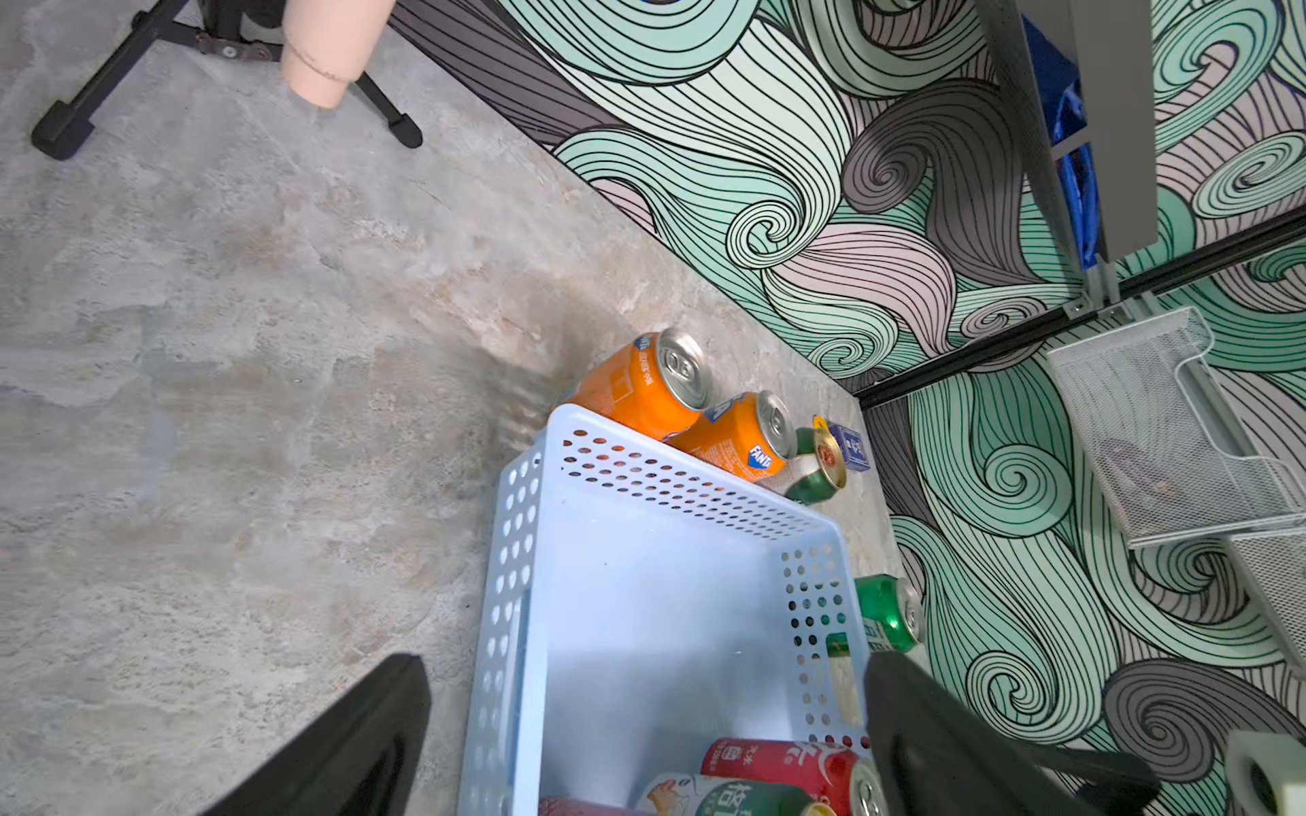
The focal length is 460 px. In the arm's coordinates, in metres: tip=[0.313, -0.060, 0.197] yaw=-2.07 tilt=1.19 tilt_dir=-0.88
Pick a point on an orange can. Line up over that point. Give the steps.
Orange can: at (646, 386)
Going straight down, the gripper lands at: (371, 706)
Gap right in the image ≈ 0.080 m
Gap up in the image ≈ 0.154 m
Image right, in the arm's axes = (cos(yaw), sin(yaw)) = (cos(-2.07), sin(-2.07)) = (-0.479, -0.878)
Image up, in the arm's axes = (-sin(yaw), cos(yaw)) = (0.878, -0.479)
Move = gap right · image right + gap up · image up = 0.080 · (-0.479, -0.878) + 0.154 · (0.878, -0.479) = (0.097, -0.144) m
Goal = tip + move = (0.313, -0.060) + (0.097, -0.144) = (0.410, -0.204) m
Distance to move = √(0.097² + (-0.144)²) = 0.174 m
Lined up to begin with (within 0.02 m)? 0.174 ≥ 0.02, so no
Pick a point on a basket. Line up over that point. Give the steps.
Basket: at (668, 585)
Going straight down, the gripper lands at: (371, 706)
Gap right in the image ≈ 0.198 m
Gap up in the image ≈ 0.083 m
Image right, in the arm's axes = (cos(yaw), sin(yaw)) = (cos(-2.07), sin(-2.07)) = (-0.479, -0.878)
Image up, in the arm's axes = (-sin(yaw), cos(yaw)) = (0.878, -0.479)
Move = gap right · image right + gap up · image up = 0.198 · (-0.479, -0.878) + 0.083 · (0.878, -0.479) = (-0.022, -0.214) m
Goal = tip + move = (0.313, -0.060) + (-0.022, -0.214) = (0.291, -0.274) m
Distance to move = √((-0.022)² + (-0.214)²) = 0.215 m
Lined up to begin with (within 0.02 m)? 0.215 ≥ 0.02, so no
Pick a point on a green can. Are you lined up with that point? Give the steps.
Green can: at (886, 596)
Going straight down, the gripper lands at: (371, 706)
Gap right in the image ≈ 0.377 m
Gap up in the image ≈ 0.084 m
Image right, in the arm's axes = (cos(yaw), sin(yaw)) = (cos(-2.07), sin(-2.07)) = (-0.479, -0.878)
Image up, in the arm's axes = (-sin(yaw), cos(yaw)) = (0.878, -0.479)
Move = gap right · image right + gap up · image up = 0.377 · (-0.479, -0.878) + 0.084 · (0.878, -0.479) = (-0.107, -0.371) m
Goal = tip + move = (0.313, -0.060) + (-0.107, -0.371) = (0.206, -0.431) m
Distance to move = √((-0.107)² + (-0.371)²) = 0.386 m
Lined up (within 0.02 m)? 0.386 ≥ 0.02, so no
